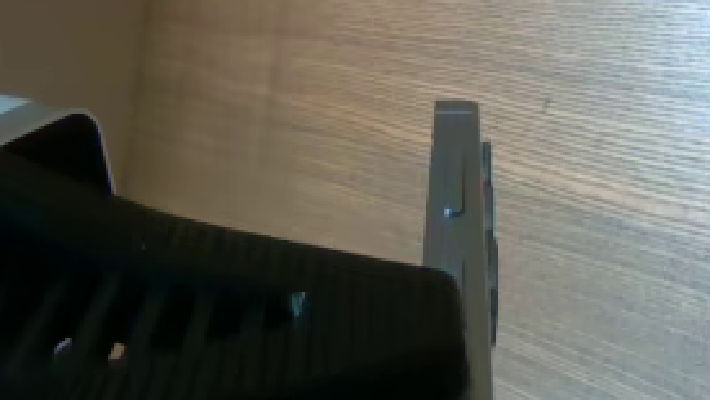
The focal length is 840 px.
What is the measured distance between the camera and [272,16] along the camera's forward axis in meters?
0.582

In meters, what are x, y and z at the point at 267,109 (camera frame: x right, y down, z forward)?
(-0.056, -0.059, 0.579)

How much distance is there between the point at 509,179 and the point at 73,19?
1.634 ft

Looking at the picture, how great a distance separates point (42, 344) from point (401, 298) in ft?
0.110

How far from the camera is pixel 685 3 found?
312 millimetres

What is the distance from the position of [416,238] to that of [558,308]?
10.4 centimetres

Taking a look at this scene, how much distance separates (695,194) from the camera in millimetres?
299

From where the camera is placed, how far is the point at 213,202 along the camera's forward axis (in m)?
0.639

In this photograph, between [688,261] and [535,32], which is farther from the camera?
[535,32]

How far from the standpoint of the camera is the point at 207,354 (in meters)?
0.070

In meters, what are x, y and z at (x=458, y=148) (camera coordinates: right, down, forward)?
(0.016, -0.008, 0.128)

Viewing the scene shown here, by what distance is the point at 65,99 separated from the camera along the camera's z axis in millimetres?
759

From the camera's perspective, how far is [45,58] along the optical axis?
745 mm

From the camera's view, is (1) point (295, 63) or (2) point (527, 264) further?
(1) point (295, 63)

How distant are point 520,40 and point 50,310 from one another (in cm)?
33.1

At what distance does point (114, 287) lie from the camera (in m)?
0.081

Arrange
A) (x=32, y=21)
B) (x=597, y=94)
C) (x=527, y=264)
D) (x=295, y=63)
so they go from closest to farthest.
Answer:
(x=597, y=94), (x=527, y=264), (x=295, y=63), (x=32, y=21)

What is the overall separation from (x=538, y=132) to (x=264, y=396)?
1.050 ft

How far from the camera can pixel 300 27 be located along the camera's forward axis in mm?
551

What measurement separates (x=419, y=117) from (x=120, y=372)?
0.383 meters

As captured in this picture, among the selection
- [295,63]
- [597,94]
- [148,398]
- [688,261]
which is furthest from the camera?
[295,63]

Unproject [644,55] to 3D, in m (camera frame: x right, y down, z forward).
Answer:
(0.114, -0.057, 0.326)
